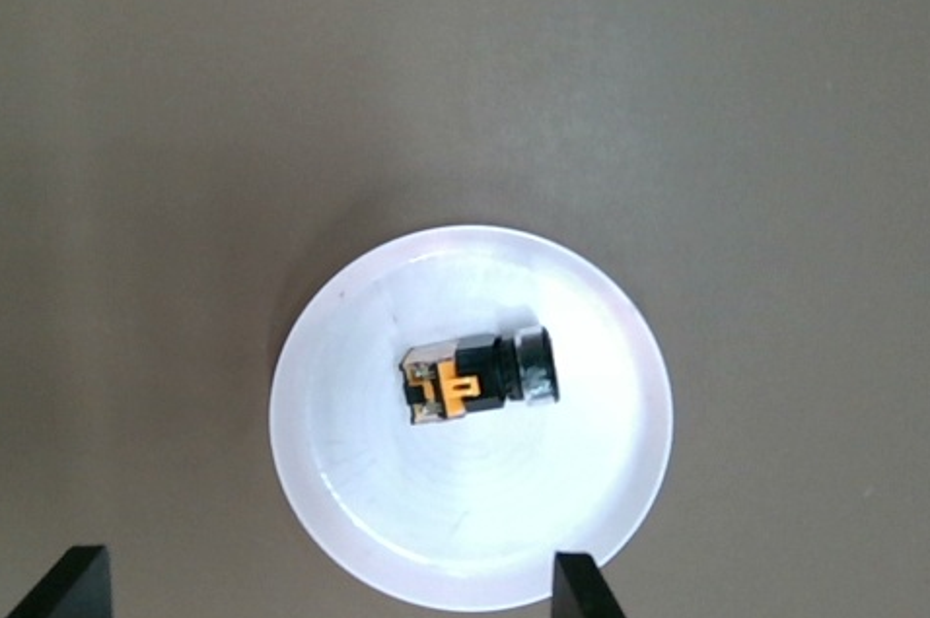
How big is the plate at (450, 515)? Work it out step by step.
True span: about 18.6 cm
Edge pixels: (271, 418), (672, 418)
Span in pixels = 672 - 271 = 401 px
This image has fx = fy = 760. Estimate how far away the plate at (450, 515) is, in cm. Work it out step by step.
Distance = focal length * true span / span in pixels = 760 * 18.6 / 401 = 35.3 cm
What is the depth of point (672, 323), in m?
0.35
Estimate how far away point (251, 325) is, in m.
0.37
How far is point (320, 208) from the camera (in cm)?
35.6
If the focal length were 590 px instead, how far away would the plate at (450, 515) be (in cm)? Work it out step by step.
Distance = focal length * true span / span in pixels = 590 * 18.6 / 401 = 27.4 cm
